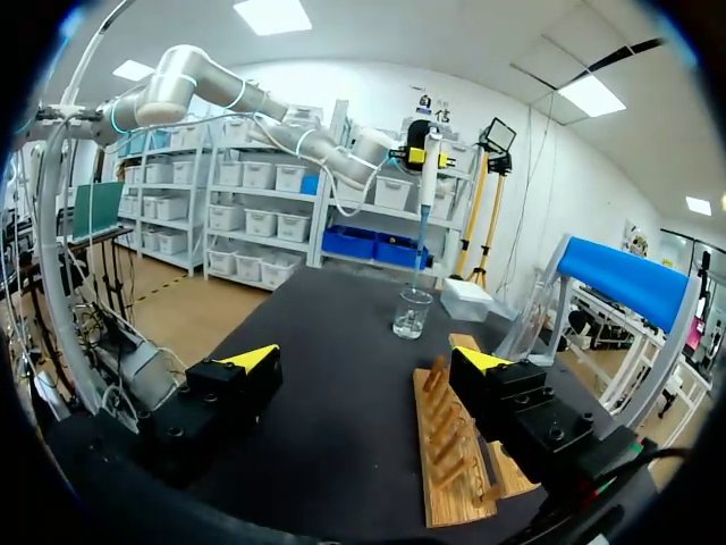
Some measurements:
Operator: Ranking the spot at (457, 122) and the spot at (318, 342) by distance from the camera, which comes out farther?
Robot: spot at (457, 122)
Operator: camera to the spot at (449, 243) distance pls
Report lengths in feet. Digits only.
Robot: 7.4
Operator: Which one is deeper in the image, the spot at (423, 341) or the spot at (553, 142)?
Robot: spot at (553, 142)
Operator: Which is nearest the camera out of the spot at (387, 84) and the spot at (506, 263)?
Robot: spot at (387, 84)
